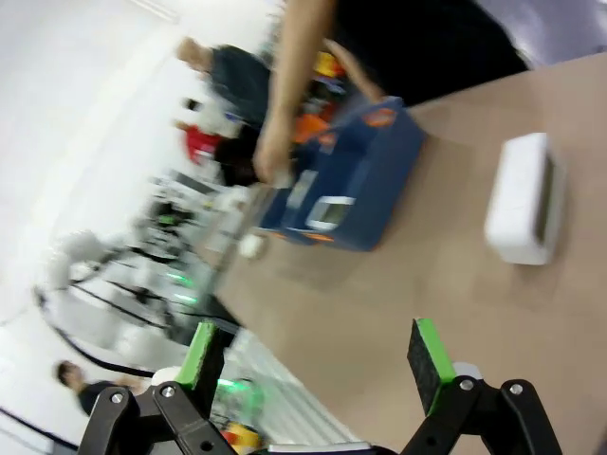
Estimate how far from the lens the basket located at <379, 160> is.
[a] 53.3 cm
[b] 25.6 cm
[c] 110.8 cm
a
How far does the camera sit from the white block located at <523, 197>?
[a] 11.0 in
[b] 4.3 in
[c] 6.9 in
a
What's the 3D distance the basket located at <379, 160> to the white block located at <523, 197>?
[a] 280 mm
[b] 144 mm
a
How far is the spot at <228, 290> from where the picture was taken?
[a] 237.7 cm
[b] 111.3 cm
b
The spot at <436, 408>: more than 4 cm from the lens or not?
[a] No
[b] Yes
b
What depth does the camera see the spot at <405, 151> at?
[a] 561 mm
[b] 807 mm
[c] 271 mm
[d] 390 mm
a
